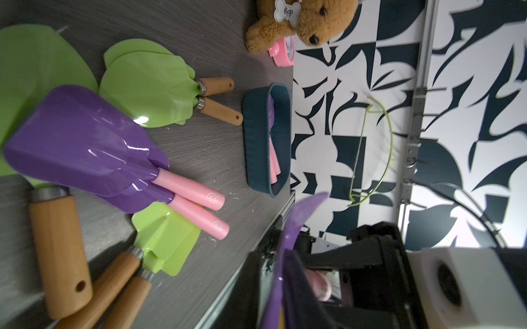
Prompt: How far left/right must the TCP travel to sit in line with the purple shovel near 79,145?
Response: Left 13.7 cm

Prompt: Should you shift left or right to be lined up with the dark blue storage box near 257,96?
Response: Left

Prompt: In the wrist cam, what up/down offset separates the end effector's pointing axis from the purple shovel near 79,145?
Response: Up 3.5 cm

Prompt: How far does the camera sit from the purple shovel near 79,145?
Response: Approx. 13.3 cm

